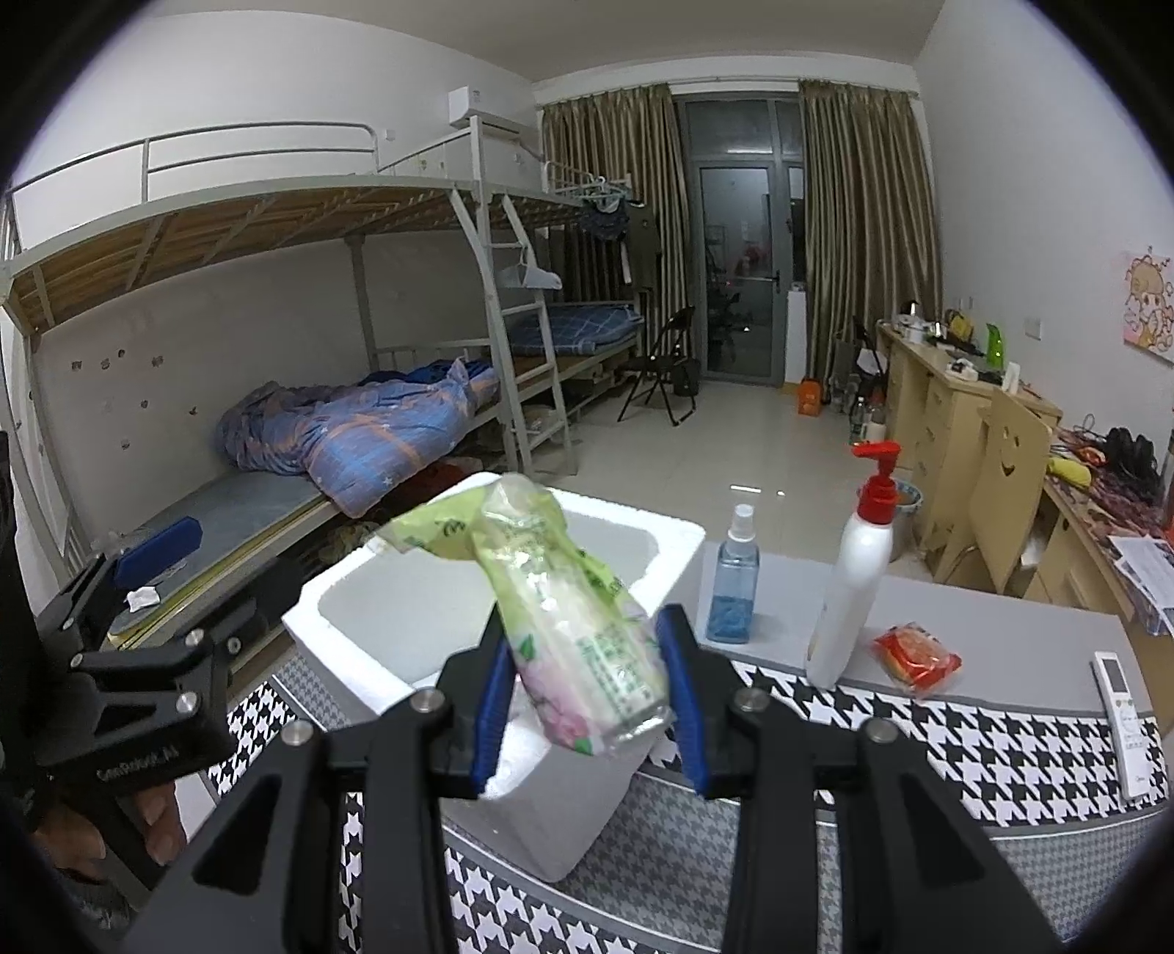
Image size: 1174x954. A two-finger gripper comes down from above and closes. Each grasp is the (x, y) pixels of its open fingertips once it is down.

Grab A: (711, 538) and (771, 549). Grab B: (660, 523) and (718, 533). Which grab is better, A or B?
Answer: A

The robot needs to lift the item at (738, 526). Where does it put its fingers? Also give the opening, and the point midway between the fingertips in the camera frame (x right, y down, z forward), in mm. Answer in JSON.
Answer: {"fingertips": [[701, 539], [780, 551]], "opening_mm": 64, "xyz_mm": [119, 36, 337]}

